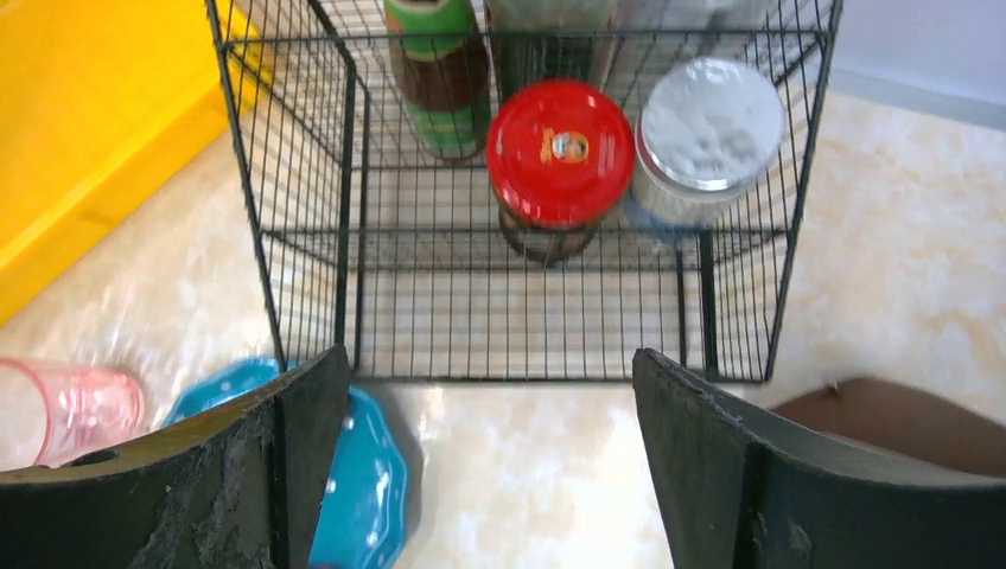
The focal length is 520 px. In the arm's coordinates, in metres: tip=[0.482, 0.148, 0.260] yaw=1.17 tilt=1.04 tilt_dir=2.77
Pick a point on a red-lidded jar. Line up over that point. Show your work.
Red-lidded jar: pixel (560, 154)
Spot straight below the gripper: (508, 370)
Gap right in the picture ≈ 0.025 m
Gap up in the picture ≈ 0.091 m
Picture right, in the arm's axes = (cos(yaw), sin(yaw)) = (cos(1.17), sin(1.17)) = (0.390, 0.921)
Picture up, in the arm's axes = (-sin(yaw), cos(yaw)) = (-0.921, 0.390)
Move = gap right × picture right + gap up × picture up = 0.025 × (0.390, 0.921) + 0.091 × (-0.921, 0.390) = (-0.074, 0.059) m
Target = tip + move = (0.482, 0.148) + (-0.074, 0.059) = (0.408, 0.207) m
Length of the move = √((-0.074)² + 0.059²) = 0.095 m
Already lined up (within 0.02 m)? 0.095 ≥ 0.02, so no
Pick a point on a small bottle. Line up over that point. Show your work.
Small bottle: pixel (438, 62)
Spot straight below the gripper: (508, 370)
Gap right in the picture ≈ -0.031 m
Gap up in the picture ≈ 0.143 m
Picture right, in the arm's axes = (cos(yaw), sin(yaw)) = (cos(1.17), sin(1.17)) = (0.390, 0.921)
Picture up, in the arm's axes = (-sin(yaw), cos(yaw)) = (-0.921, 0.390)
Move = gap right × picture right + gap up × picture up = -0.031 × (0.390, 0.921) + 0.143 × (-0.921, 0.390) = (-0.144, 0.027) m
Target = tip + move = (0.482, 0.148) + (-0.144, 0.027) = (0.338, 0.175) m
Length of the move = √((-0.144)² + 0.027²) = 0.147 m
Already lined up (within 0.02 m)? 0.147 ≥ 0.02, so no
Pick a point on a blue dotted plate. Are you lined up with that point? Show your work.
Blue dotted plate: pixel (361, 522)
Spot straight below the gripper: (508, 370)
Gap right in the picture ≈ -0.106 m
Gap up in the picture ≈ -0.109 m
Picture right, in the arm's axes = (cos(yaw), sin(yaw)) = (cos(1.17), sin(1.17)) = (0.390, 0.921)
Picture up, in the arm's axes = (-sin(yaw), cos(yaw)) = (-0.921, 0.390)
Move = gap right × picture right + gap up × picture up = -0.106 × (0.390, 0.921) + (-0.109) × (-0.921, 0.390) = (0.059, -0.140) m
Target = tip + move = (0.482, 0.148) + (0.059, -0.140) = (0.541, 0.008) m
Length of the move = √(0.059² + (-0.140)²) = 0.152 m
Lined up (within 0.02 m)? 0.152 ≥ 0.02, so no
